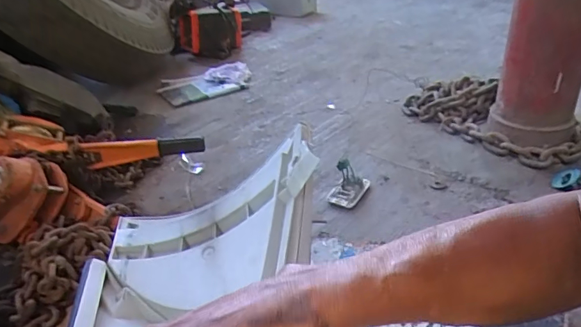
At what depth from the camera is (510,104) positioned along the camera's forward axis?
97.4cm

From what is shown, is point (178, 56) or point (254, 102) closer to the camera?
point (254, 102)

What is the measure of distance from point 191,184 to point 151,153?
0.366 feet

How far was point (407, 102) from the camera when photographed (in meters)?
1.278

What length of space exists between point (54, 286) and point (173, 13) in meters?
1.253

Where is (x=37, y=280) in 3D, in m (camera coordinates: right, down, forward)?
(-0.416, 0.192, 0.755)

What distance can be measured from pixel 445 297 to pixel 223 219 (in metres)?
0.465

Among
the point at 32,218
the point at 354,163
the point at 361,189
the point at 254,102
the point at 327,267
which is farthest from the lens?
the point at 254,102

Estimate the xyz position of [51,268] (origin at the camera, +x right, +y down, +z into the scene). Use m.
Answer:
(-0.386, 0.169, 0.743)

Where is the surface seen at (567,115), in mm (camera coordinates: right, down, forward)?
(577, -99, 956)

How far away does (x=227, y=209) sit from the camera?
71.9 cm

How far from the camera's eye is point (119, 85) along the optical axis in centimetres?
137.6

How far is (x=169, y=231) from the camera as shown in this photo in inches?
28.80

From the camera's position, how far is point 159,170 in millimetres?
1100

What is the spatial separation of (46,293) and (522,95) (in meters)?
0.958

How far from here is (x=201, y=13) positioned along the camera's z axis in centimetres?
151.4

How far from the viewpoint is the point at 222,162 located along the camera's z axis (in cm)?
113.5

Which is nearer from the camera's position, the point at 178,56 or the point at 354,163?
the point at 354,163

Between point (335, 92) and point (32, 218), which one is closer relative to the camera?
point (32, 218)

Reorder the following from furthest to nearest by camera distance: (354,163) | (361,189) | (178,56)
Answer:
(178,56), (354,163), (361,189)

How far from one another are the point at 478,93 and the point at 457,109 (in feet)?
0.203

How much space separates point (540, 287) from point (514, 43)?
0.721 m

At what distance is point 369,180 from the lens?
102.7cm
